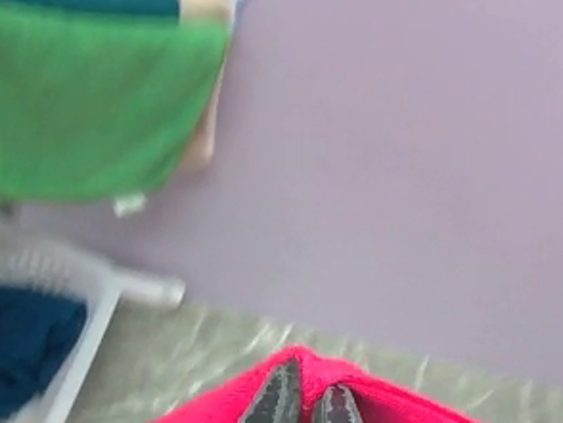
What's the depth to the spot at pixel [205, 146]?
Estimated at 70.8 cm.
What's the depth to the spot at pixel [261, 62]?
Estimated at 68.7 cm.
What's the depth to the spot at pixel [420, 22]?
Estimated at 65.7 cm.
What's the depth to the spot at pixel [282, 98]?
Estimated at 71.0 cm.
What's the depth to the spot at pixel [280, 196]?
Estimated at 77.8 cm.
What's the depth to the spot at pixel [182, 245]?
Estimated at 82.1 cm.
